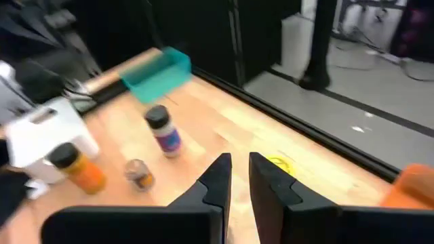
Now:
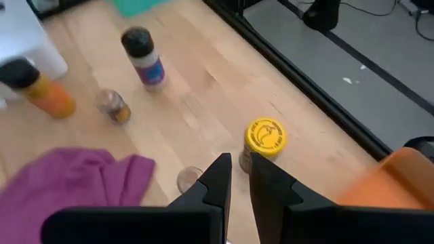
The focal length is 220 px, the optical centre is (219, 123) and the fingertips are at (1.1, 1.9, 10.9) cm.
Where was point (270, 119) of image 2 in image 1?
[277, 157]
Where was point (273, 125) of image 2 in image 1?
[280, 161]
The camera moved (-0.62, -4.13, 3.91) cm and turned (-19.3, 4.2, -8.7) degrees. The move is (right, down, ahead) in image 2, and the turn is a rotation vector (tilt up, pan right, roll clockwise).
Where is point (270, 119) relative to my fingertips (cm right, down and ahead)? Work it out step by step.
In image 1: (277, 157)
Lens distortion: small
Without the rotation = (277, 157) rotated by (19.3, -4.2, 8.7) degrees = (260, 90)
Parallax in y = 90 − 119 = -29 px
Pixels from centre = 90 − 123 = -33 px
Depth = (focal length × move down − pixels from centre × move ahead) / parallax = (220 × (-4.13) − (-33) × 3.91) / (-29) = (-908.6 − (-129.03)) / (-29) = -779.57 / (-29) = 26.9 cm
Right of the camera = (x − centre x) × depth / focal length = (270 − 219) × 26.9 / 220 = 6.2 cm
Down from the camera = (y − centre y) × depth / focal length = (119 − 123) × 26.9 / 220 = -0.5 cm
Offset = (right, down, depth) − fingertips = (6.2, -0.5, 26.9) − (1.1, 1.9, 10.9) = (5.1, -2.4, 16.0) cm
Between the fingers? no
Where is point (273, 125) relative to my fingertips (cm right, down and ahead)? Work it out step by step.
In image 1: (280, 161)
Lens distortion: small
Without the rotation = (280, 161) rotated by (19.3, -4.2, 8.7) degrees = (262, 94)
Parallax in y = 94 − 125 = -31 px
Pixels from centre = 94 − 123 = -29 px
Depth = (focal length × move down − pixels from centre × move ahead) / parallax = (220 × (-4.13) − (-29) × 3.91) / (-31) = (-908.6 − (-113.39)) / (-31) = -795.21 / (-31) = 25.7 cm
Right of the camera = (x − centre x) × depth / focal length = (273 − 219) × 25.7 / 220 = 6.3 cm
Down from the camera = (y − centre y) × depth / focal length = (125 − 123) × 25.7 / 220 = 0.2 cm
Offset = (right, down, depth) − fingertips = (6.3, 0.2, 25.7) − (1.1, 1.9, 10.9) = (5.2, -1.7, 14.8) cm
Between the fingers? no
